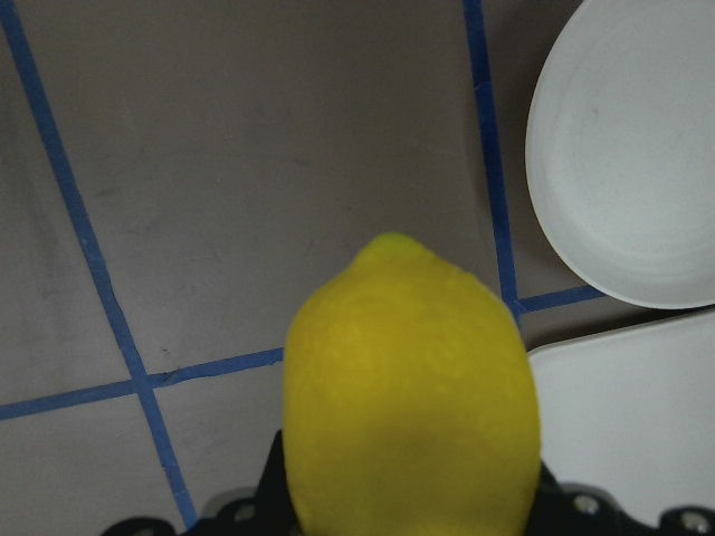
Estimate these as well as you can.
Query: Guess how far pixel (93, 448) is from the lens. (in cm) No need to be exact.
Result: Around 34cm.
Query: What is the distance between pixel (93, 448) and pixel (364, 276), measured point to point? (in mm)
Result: Around 297mm.
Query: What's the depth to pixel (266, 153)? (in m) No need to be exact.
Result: Around 0.29m.
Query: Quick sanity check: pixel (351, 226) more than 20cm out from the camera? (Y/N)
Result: Y.
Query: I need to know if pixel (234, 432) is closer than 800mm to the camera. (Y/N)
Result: Y.
